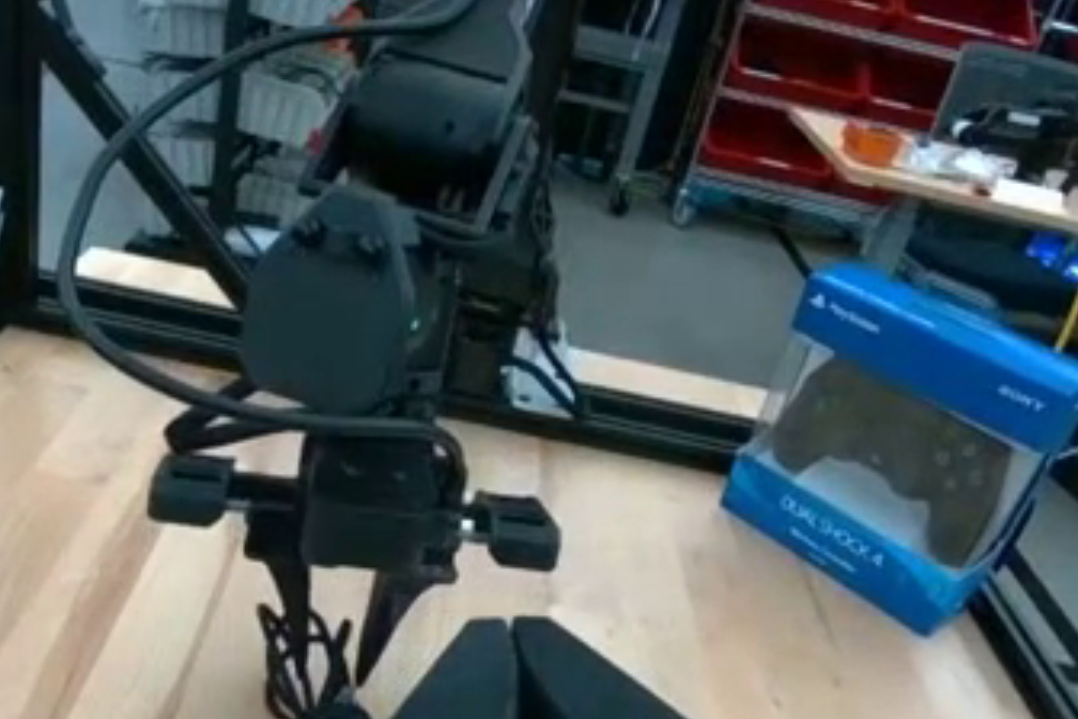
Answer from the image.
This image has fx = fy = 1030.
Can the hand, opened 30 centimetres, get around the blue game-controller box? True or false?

true

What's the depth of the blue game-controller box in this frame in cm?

64.1

